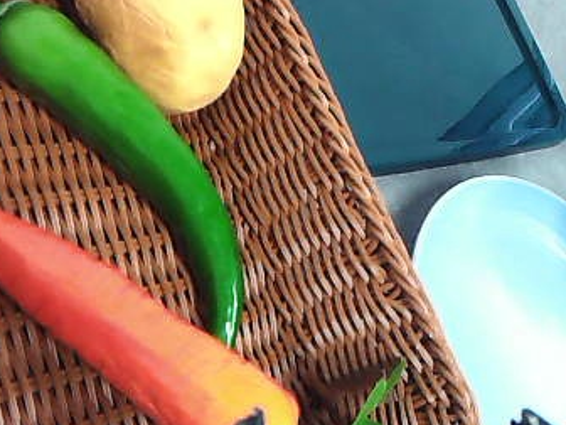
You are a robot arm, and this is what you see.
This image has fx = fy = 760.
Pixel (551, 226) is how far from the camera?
approx. 47.1 cm
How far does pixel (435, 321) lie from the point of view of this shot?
approx. 31.3 cm
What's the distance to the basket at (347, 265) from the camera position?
approx. 32.7 cm
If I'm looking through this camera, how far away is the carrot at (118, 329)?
approx. 26.8 cm
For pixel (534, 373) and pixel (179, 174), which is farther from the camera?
pixel (534, 373)
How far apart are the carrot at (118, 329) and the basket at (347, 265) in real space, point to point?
approx. 10.3 cm
